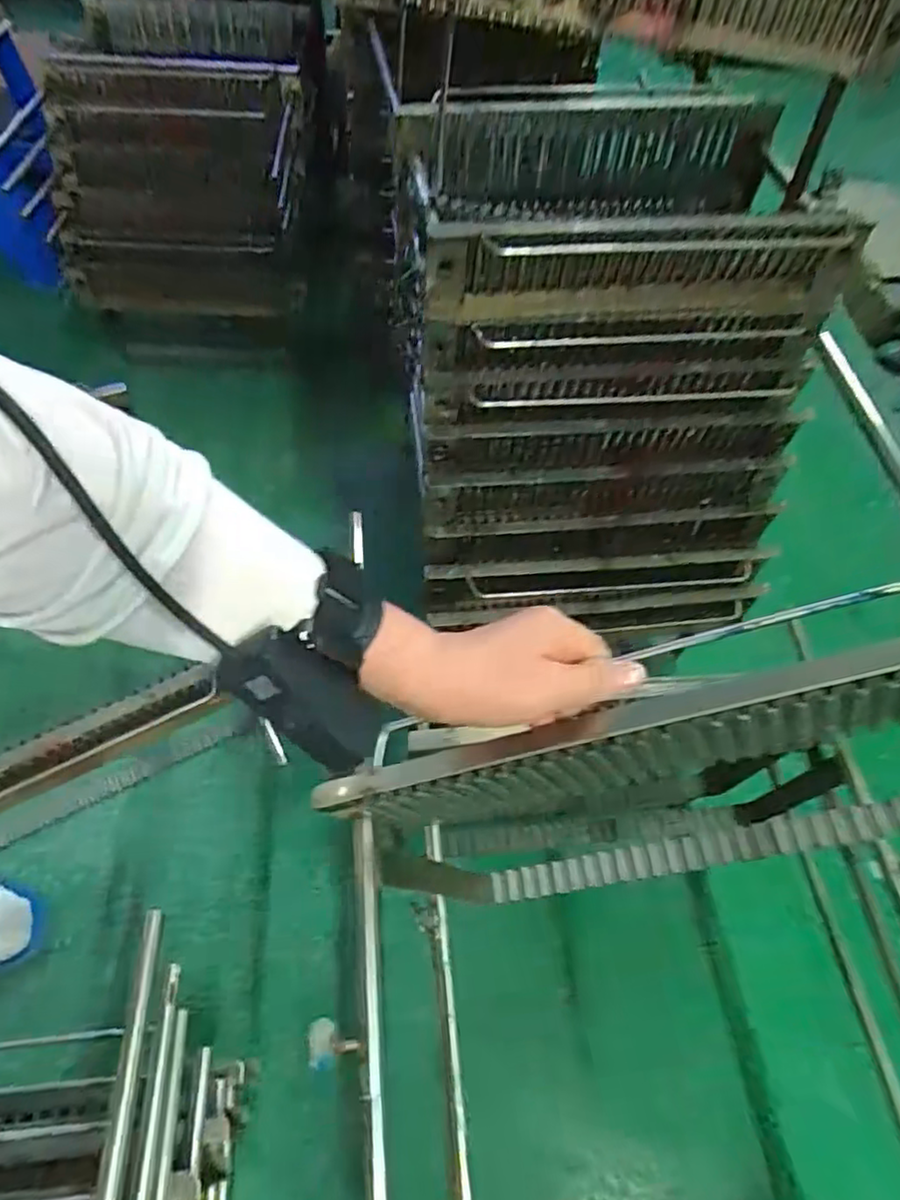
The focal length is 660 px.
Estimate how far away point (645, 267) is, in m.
0.558
